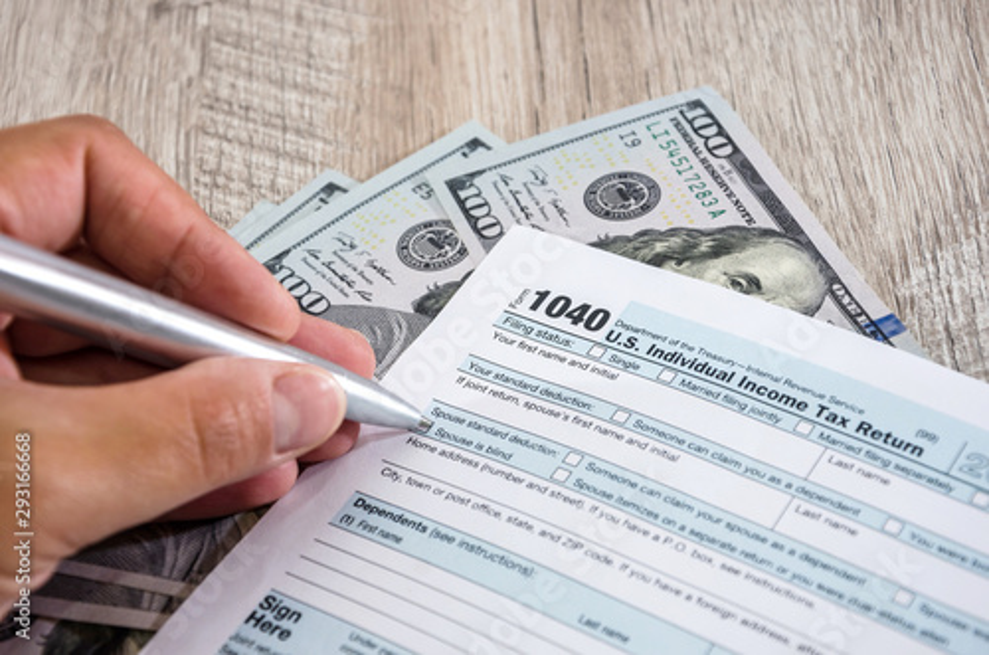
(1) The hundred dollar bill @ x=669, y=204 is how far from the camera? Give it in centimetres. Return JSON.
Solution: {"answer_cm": 33.0}
